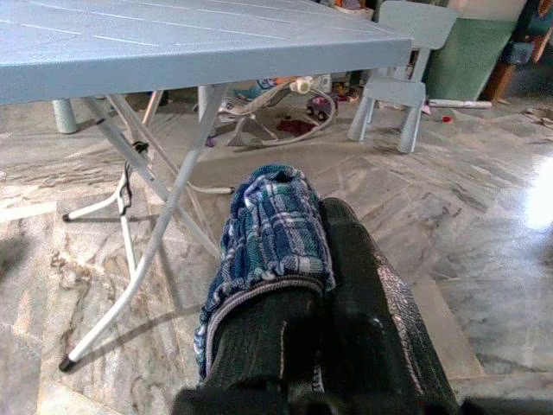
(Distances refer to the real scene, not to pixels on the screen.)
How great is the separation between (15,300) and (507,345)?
4.545ft

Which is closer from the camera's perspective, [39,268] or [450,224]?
[39,268]

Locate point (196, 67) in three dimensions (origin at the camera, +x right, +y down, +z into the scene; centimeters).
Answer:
(-10.3, -17.7, 45.2)

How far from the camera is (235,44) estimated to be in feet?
1.574

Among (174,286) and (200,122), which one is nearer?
(200,122)

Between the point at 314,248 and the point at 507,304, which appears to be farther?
the point at 507,304

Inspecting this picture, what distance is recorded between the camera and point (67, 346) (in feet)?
2.888

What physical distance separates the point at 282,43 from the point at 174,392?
2.556ft

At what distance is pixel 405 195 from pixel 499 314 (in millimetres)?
585

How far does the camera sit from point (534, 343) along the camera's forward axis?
100.5 centimetres

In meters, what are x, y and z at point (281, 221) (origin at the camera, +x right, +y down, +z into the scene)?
(0.001, 0.004, 0.074)

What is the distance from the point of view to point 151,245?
808 millimetres

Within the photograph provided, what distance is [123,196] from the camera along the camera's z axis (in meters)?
1.131

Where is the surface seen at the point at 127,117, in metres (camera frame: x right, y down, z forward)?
(-0.386, -0.225, 0.909)

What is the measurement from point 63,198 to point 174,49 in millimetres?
1104

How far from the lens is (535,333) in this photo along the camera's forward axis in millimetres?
1031

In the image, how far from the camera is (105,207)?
1169 mm

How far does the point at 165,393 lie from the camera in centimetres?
81.4

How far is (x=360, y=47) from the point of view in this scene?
536 mm

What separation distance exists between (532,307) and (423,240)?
0.378 metres

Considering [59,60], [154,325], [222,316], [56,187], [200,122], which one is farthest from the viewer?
[56,187]

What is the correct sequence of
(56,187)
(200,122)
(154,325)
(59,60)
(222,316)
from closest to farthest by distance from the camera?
(222,316) < (59,60) < (200,122) < (154,325) < (56,187)

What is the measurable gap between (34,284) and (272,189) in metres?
1.180
